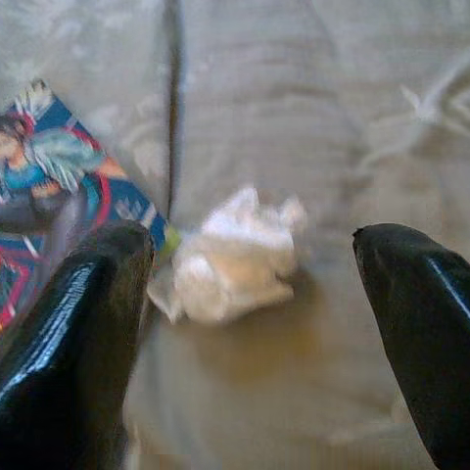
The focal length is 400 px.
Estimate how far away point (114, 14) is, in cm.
38.8
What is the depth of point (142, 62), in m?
0.344
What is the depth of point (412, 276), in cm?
7.3
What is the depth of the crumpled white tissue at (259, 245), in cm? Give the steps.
Actual size ≈ 8.5 cm
Opposite edges: (190, 318), (300, 204)
Size in the image = √((300 - 190)² + (318 - 204)²) = 158 px
Distance = focal length · actual size / size in the image = 400 · 8.5 / 158 = 21.5 cm
